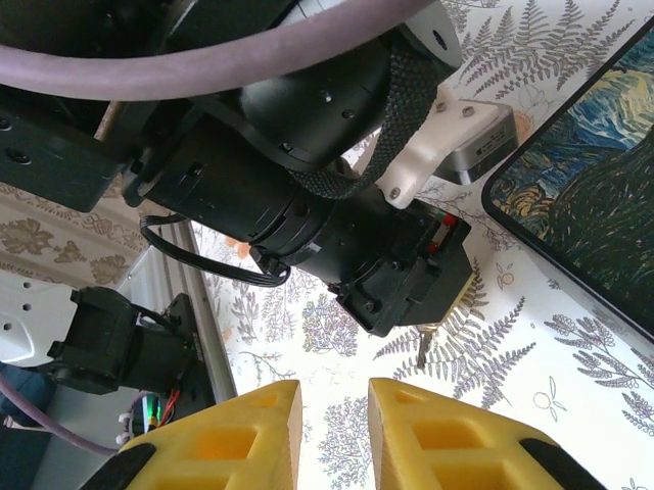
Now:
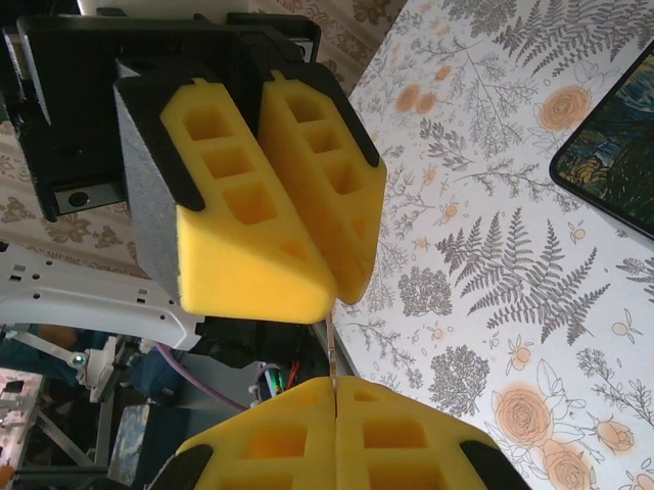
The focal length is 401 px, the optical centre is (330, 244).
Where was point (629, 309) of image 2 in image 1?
[555, 378]
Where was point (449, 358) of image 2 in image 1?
[345, 411]
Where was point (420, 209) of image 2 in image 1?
hidden
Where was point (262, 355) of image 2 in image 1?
[129, 383]
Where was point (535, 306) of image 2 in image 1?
[450, 360]
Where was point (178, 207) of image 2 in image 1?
moved
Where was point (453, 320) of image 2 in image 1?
[356, 363]
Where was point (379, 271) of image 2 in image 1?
[284, 293]
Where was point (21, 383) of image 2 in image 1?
out of view
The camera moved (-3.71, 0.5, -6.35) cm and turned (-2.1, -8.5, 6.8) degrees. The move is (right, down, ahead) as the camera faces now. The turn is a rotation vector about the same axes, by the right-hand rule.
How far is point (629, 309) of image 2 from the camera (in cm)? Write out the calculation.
Same point in image 1: (555, 378)
Lens distortion: small
With the camera's turn undone = (555, 378) rotated by (2.1, 8.5, -6.8) degrees = (653, 341)
Parallax in y = 341 − 309 = 32 px
Pixels from centre = 341 − 244 = 97 px
Depth = (focal length × move down − pixels from centre × move ahead) / parallax = (401 × 0.5 − 97 × (-6.35)) / 32 = (200.5 − (-615.95)) / 32 = 816.45 / 32 = 25.5 cm
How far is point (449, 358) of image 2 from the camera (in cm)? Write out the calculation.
Same point in image 1: (345, 411)
Lens distortion: small
With the camera's turn undone = (345, 411) rotated by (2.1, 8.5, -6.8) degrees = (424, 391)
Parallax in y = 391 − 358 = 33 px
Pixels from centre = 391 − 244 = 147 px
Depth = (focal length × move down − pixels from centre × move ahead) / parallax = (401 × 0.5 − 147 × (-6.35)) / 33 = (200.5 − (-933.45)) / 33 = 1133.95 / 33 = 34.4 cm
